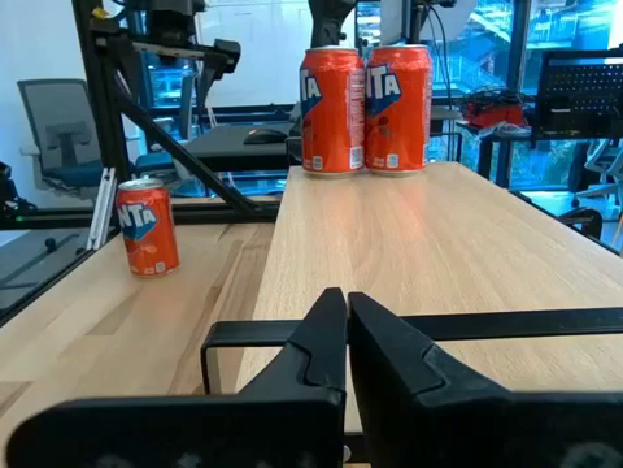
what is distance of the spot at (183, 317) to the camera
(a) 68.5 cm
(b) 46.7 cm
b
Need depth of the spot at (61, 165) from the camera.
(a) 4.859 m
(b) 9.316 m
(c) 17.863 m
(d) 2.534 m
d
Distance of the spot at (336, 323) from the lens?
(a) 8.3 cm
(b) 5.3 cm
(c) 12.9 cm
a
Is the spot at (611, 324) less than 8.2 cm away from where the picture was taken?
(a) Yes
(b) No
b
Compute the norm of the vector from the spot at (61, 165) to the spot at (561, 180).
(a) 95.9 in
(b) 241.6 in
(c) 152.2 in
c
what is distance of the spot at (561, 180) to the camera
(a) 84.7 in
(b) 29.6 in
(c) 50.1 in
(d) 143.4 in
d
